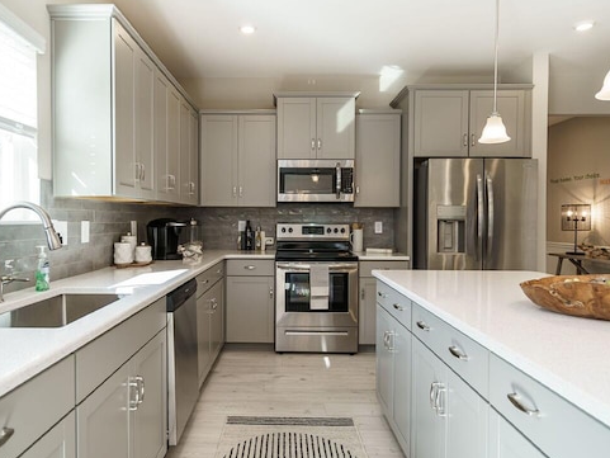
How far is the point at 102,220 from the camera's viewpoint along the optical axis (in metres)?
2.54

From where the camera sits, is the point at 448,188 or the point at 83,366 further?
the point at 448,188

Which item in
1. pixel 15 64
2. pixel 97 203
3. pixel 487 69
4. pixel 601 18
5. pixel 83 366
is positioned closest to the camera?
pixel 83 366

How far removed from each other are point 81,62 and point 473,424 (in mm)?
2355

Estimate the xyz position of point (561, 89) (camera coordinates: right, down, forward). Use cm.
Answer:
(253, -138, 415)

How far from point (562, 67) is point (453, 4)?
192cm

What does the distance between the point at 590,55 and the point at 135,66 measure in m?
3.91

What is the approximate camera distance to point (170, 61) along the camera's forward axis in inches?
146

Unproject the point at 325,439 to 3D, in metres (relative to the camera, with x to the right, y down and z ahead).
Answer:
(0.11, 1.17, 2.23)

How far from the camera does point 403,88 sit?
3.95 m

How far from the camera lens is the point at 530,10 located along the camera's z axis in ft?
9.76

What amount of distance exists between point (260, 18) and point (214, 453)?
285 cm

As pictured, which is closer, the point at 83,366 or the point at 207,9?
the point at 83,366

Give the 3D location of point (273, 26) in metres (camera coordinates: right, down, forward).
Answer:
(-0.25, -1.55, 3.03)

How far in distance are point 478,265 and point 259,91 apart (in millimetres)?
2728

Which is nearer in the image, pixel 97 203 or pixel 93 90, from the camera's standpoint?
pixel 93 90

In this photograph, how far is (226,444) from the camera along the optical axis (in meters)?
2.14

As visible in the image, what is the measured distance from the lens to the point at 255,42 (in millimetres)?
3335

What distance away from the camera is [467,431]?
131 cm

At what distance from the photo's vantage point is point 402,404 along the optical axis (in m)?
2.00

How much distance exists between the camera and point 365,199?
3952 mm

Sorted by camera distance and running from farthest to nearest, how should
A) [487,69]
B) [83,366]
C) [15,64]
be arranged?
1. [487,69]
2. [15,64]
3. [83,366]

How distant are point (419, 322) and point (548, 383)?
898 millimetres
